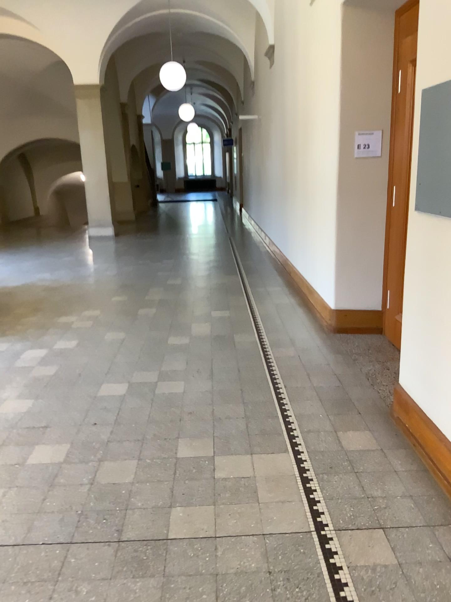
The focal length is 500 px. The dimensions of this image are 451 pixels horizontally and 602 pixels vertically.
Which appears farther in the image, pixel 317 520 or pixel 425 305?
pixel 425 305

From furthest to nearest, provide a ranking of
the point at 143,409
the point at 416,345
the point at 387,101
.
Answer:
the point at 387,101, the point at 143,409, the point at 416,345

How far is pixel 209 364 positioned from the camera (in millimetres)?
3922

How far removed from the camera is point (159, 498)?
7.75 feet

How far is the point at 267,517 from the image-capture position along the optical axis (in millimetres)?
2209

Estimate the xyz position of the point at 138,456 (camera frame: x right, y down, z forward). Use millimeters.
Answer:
(-465, 874, 2711)

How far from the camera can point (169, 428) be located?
3.00 meters

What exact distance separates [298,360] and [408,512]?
1.81m

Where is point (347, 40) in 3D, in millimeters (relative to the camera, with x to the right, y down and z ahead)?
(990, -2044, 4031)

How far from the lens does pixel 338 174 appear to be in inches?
167

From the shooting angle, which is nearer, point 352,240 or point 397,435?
point 397,435

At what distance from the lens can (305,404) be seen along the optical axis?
3.23m

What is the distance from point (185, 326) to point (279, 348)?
1.04 metres

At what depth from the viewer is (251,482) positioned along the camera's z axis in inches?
97.1

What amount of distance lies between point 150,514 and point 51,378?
1.83 m

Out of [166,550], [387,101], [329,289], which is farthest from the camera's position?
[329,289]

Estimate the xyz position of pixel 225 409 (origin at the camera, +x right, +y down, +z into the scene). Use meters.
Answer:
(0.01, 0.73, 3.21)

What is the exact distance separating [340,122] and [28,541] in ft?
12.0

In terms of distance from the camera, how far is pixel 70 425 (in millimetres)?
3061

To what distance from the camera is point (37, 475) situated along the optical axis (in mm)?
2574

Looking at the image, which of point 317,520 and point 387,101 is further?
point 387,101

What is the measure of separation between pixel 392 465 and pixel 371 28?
10.9ft

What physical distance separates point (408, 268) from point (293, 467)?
1237mm
